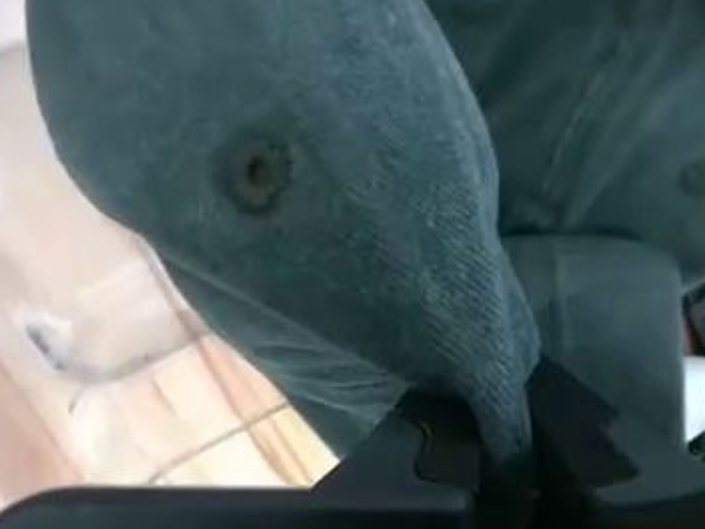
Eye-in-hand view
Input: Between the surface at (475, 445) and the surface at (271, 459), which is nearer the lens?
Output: Of the surface at (475, 445) and the surface at (271, 459), the one nearer the lens is the surface at (475, 445).
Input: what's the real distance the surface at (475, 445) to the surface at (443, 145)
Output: Measured in 3D, the distance from the surface at (475, 445) to the surface at (443, 145) is 4.1 cm.
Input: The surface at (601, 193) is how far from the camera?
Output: The surface at (601, 193) appears at a camera distance of 15.4 cm.
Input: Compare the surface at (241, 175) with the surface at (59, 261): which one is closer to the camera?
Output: Comparing the surface at (241, 175) with the surface at (59, 261), the nearer to the camera is the surface at (241, 175).
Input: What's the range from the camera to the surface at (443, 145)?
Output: From where the picture was taken, the surface at (443, 145) is about 8.9 cm away.
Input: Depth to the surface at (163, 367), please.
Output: The distance from the camera to the surface at (163, 367) is 32.3 cm.
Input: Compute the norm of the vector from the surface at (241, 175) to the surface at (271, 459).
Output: The distance separating the surface at (241, 175) and the surface at (271, 459) is roughly 27.5 cm.
